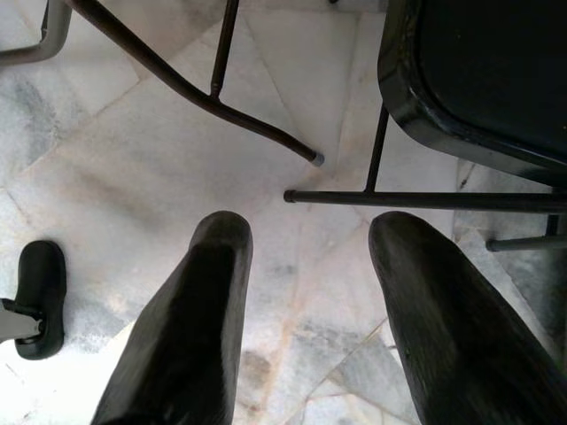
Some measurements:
> the point at (383, 258) further from lens than the point at (271, 315)
A) Yes
B) No
B
> the point at (472, 174) further from lens than the point at (52, 302)
A) No
B) Yes
B
> What's the range from the camera to the point at (363, 63)?
A) 1442mm
B) 696mm
C) 336mm
B
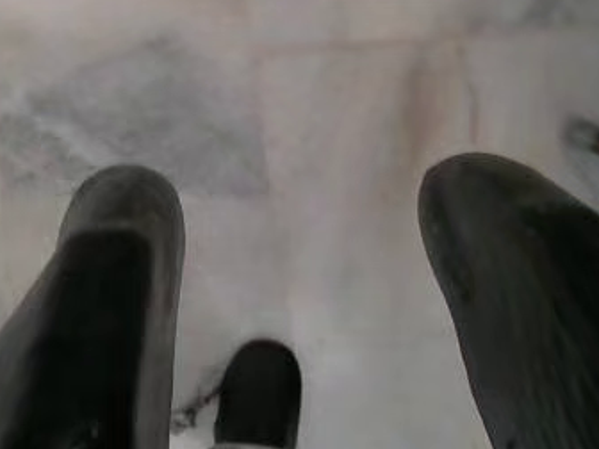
> What's the range from the camera to the point at (248, 408)?
A) 1217mm
B) 645mm
B
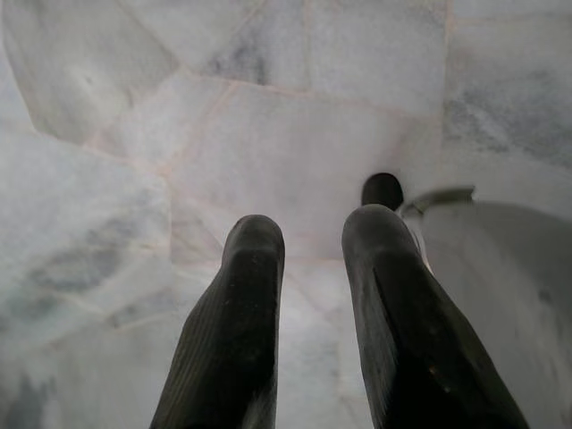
> What's the range from the camera to the point at (332, 105)?
A) 623mm
B) 2143mm
C) 1155mm
A
